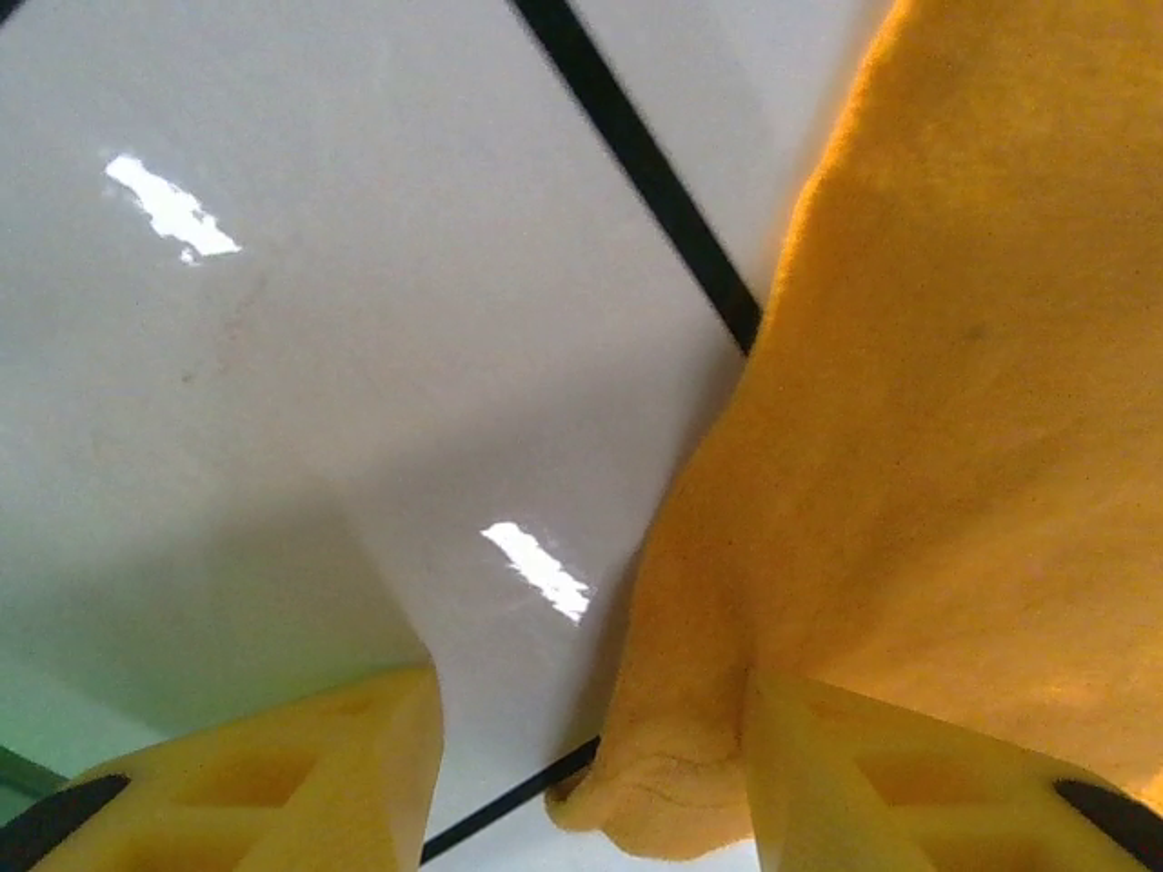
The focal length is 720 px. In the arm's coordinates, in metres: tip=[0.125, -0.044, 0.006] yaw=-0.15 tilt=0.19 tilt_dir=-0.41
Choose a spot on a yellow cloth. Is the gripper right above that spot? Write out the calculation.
Yellow cloth: at (914, 518)
Going straight down, the gripper lands at: (588, 702)
Gap right in the picture ~ 0.040 m
Gap up in the picture ~ 0.024 m
Picture right, in the arm's axes = (cos(yaw), sin(yaw)) = (cos(-0.15), sin(-0.15)) = (0.989, -0.149)
Picture up, in the arm's axes = (-sin(yaw), cos(yaw)) = (0.149, 0.989)
Move = gap right * picture right + gap up * picture up = 0.040 * (0.989, -0.149) + 0.024 * (0.149, 0.989) = (0.043, 0.018) m
Target = tip + move = (0.125, -0.044) + (0.043, 0.018) = (0.168, -0.026) m
Length of the move = sqrt(0.043**2 + 0.018**2) = 0.047 m
Lined up (within 0.02 m)? 0.047 >= 0.02, so no
